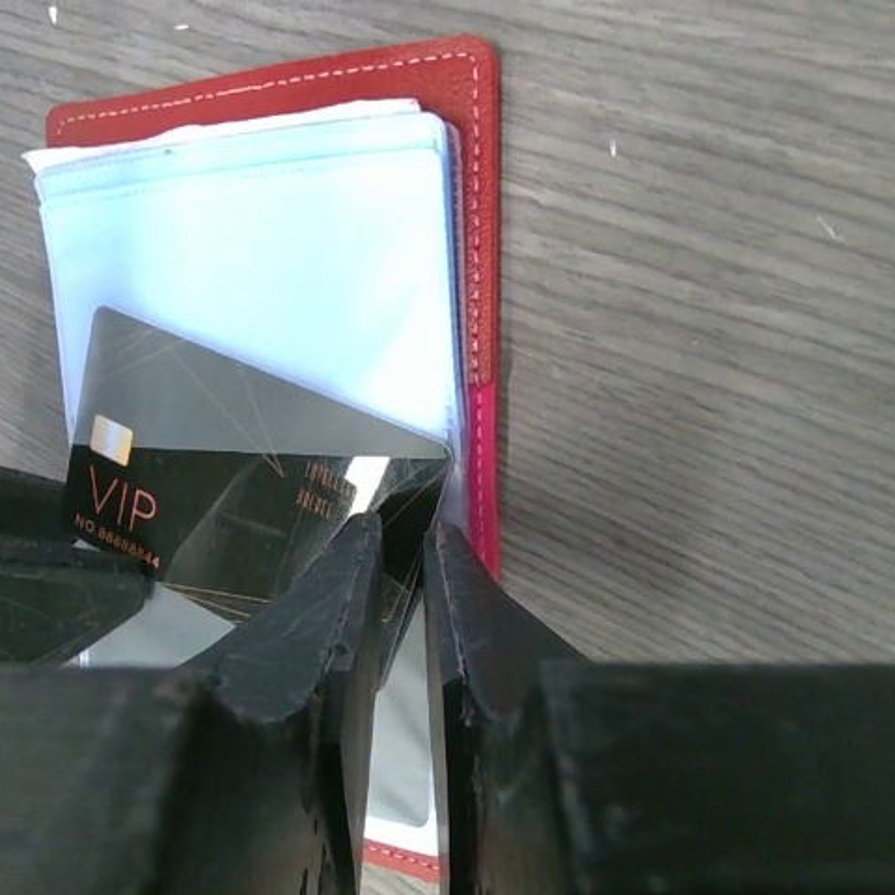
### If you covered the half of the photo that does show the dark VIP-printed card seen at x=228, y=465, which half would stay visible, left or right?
right

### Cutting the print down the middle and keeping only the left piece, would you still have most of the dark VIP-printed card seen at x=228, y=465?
yes

